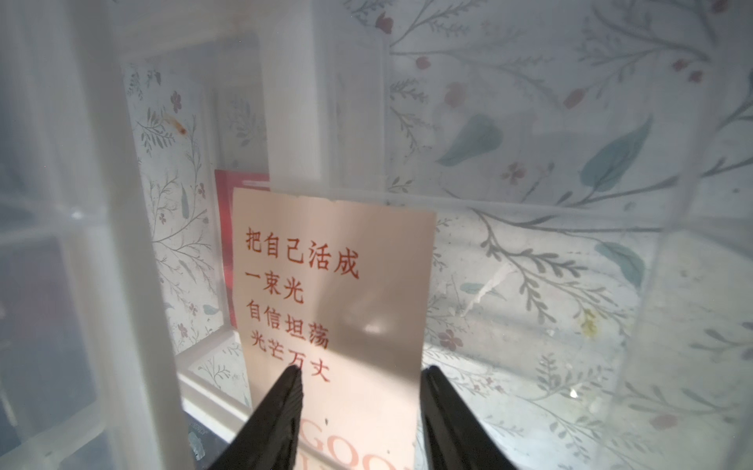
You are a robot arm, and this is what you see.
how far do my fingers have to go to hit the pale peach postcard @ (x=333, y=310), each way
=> 13 millimetres to the left / 16 millimetres up / 17 millimetres forward
